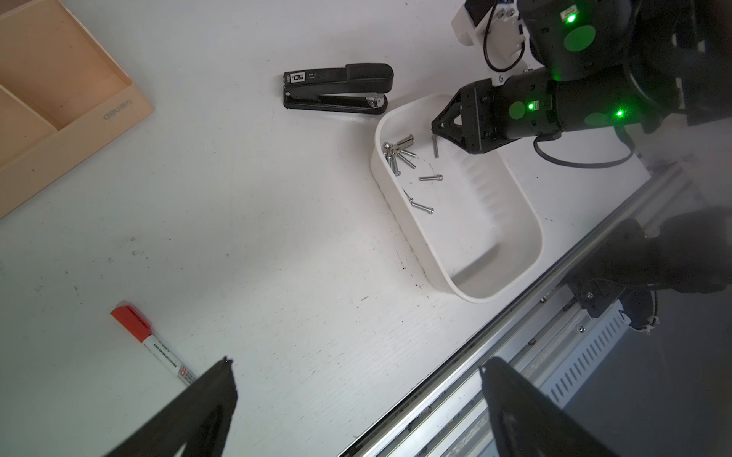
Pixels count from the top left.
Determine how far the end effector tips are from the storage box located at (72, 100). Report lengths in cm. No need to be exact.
Around 43 centimeters to the storage box located at (72, 100).
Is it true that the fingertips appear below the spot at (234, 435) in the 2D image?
No.
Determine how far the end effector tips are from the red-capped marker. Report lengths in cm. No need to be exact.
Around 29 centimeters to the red-capped marker.
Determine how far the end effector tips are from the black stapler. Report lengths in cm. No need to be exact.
Around 34 centimeters to the black stapler.
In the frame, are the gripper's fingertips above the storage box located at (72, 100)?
No.
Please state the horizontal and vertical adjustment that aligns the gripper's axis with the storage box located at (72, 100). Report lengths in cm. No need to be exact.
Aligning the claw with the storage box located at (72, 100) in the gripper's frame takes 33 centimeters to the left and 8 centimeters up.
